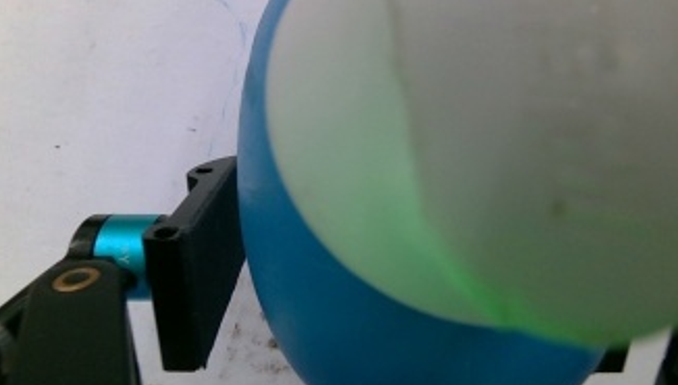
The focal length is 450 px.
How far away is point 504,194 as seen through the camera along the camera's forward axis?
6.2 cm

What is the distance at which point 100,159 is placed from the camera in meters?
0.23

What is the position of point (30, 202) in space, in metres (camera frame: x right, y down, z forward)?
(-0.157, 0.005, 0.227)

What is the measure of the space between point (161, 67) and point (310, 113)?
0.20 m

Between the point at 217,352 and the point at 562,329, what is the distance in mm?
180

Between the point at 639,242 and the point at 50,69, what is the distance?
27.3cm

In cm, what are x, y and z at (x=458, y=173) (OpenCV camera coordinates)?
(1.7, -0.3, 6.3)

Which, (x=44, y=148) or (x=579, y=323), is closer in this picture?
(x=579, y=323)

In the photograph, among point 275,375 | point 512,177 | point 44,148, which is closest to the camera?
point 512,177

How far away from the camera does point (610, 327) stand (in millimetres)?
66

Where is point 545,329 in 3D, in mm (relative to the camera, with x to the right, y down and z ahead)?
(30, 20, 66)

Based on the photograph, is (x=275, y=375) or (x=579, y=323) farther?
(x=275, y=375)

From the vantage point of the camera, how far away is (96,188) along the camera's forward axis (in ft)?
0.74

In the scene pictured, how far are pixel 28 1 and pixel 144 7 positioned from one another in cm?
6.7

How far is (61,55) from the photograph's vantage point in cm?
23.9

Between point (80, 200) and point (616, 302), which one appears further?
point (80, 200)

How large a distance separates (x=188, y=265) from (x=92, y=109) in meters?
0.19

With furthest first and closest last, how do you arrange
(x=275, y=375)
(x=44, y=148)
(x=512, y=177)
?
(x=44, y=148), (x=275, y=375), (x=512, y=177)

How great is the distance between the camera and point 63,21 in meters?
0.24

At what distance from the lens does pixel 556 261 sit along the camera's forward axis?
0.208 ft

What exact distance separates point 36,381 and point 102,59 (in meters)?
0.22

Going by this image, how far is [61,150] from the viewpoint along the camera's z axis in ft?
0.76

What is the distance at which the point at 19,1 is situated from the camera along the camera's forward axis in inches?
9.63
